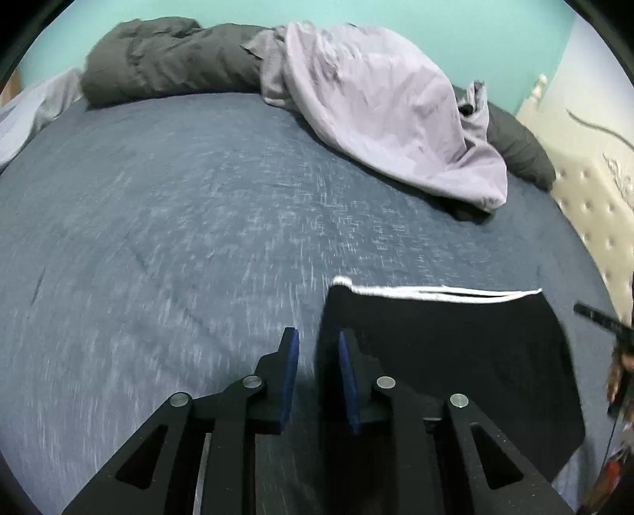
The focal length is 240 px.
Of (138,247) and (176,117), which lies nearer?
(138,247)

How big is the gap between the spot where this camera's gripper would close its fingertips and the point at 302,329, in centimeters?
5.9

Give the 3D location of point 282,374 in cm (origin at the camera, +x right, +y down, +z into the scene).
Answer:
(-1.3, 3.8, 8.4)

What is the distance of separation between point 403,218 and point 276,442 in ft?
0.96

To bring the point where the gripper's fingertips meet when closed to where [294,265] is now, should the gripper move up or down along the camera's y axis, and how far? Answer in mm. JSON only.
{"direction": "up", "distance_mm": 40}

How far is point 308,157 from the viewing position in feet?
1.08

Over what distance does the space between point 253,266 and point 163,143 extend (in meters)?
0.28

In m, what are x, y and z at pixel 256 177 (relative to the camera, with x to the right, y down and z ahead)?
(-0.077, -0.115, 0.276)

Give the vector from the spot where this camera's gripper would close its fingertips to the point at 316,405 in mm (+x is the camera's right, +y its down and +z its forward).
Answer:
(-2, 60, 24)

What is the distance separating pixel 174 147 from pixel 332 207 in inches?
10.03

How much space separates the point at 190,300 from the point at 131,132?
0.38 metres

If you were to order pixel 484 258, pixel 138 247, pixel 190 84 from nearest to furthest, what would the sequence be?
pixel 138 247 < pixel 484 258 < pixel 190 84

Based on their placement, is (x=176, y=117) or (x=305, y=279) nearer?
(x=305, y=279)

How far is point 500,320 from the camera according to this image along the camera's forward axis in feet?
0.78

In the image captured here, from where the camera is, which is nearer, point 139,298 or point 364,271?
point 139,298

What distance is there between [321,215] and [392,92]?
0.32 metres

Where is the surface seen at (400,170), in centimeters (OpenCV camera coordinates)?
(12.2, -15.4, 33.5)

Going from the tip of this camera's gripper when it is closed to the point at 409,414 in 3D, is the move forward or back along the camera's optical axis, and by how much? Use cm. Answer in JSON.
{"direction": "back", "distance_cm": 7.2}

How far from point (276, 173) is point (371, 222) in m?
0.13

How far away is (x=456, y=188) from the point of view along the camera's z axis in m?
0.33

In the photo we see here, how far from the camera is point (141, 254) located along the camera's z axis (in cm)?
18.3

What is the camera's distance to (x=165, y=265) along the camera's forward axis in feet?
0.61

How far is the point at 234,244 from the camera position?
0.707 feet

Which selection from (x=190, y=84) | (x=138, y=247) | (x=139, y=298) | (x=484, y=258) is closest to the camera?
(x=139, y=298)

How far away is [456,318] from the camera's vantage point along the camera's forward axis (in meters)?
0.22

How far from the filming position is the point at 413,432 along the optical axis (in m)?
0.05

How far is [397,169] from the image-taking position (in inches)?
13.24
